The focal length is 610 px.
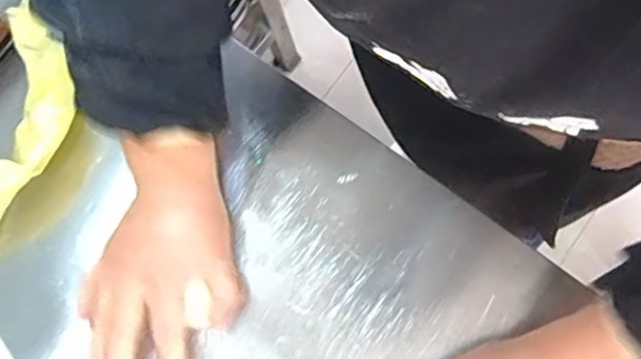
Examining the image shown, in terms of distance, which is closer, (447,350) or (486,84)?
(486,84)

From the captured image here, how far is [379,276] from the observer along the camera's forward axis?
45.6 cm

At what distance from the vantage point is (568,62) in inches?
8.43

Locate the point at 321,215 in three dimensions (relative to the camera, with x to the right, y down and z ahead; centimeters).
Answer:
(0.2, 2.8, 47.1)

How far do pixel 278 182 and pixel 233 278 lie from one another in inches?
3.18

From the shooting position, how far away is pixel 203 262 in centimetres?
43.5

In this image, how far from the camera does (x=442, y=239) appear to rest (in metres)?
0.455

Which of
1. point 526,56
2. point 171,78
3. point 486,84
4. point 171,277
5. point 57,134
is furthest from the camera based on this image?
point 57,134

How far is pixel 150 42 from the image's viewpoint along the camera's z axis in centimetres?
34.9

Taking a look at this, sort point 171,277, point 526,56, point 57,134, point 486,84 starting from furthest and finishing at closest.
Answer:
point 57,134 > point 171,277 > point 486,84 > point 526,56

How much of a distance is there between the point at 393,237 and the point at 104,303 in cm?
20.8

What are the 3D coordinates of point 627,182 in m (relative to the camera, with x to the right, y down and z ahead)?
(0.290, 0.003, 0.553)

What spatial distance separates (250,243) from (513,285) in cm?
19.8

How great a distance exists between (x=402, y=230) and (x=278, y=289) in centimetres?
10.2

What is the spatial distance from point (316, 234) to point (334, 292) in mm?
46

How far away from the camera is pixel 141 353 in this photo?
0.445 meters

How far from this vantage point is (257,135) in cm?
48.8

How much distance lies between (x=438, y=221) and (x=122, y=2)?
262 millimetres

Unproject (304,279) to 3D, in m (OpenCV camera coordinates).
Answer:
(-0.011, 0.074, 0.461)

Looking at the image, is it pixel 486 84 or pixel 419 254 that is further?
pixel 419 254

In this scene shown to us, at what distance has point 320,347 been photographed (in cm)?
45.1

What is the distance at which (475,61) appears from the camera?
0.239 metres

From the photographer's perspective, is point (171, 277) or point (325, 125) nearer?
point (171, 277)
